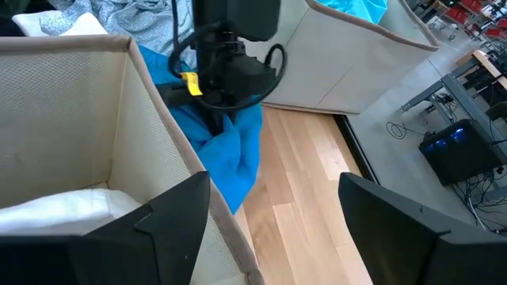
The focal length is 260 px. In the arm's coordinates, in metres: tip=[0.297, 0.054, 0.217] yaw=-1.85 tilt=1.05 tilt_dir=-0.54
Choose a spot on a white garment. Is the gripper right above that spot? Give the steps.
White garment: pixel (87, 26)
Where the gripper would land: (174, 273)
Error right in the picture ≈ -0.150 m
Error up in the picture ≈ 0.204 m
Picture right, in the arm's axes = (cos(yaw), sin(yaw)) = (cos(-1.85), sin(-1.85)) = (-0.276, -0.961)
Picture up, in the arm's axes = (-sin(yaw), cos(yaw)) = (0.961, -0.276)
Move = error right · picture right + error up · picture up = -0.150 · (-0.276, -0.961) + 0.204 · (0.961, -0.276) = (0.237, 0.088) m
Target = tip + move = (0.297, 0.054) + (0.237, 0.088) = (0.534, 0.142) m
Length of the move = √(0.237² + 0.088²) = 0.253 m
Lined up (within 0.02 m)? 0.253 ≥ 0.02, so no
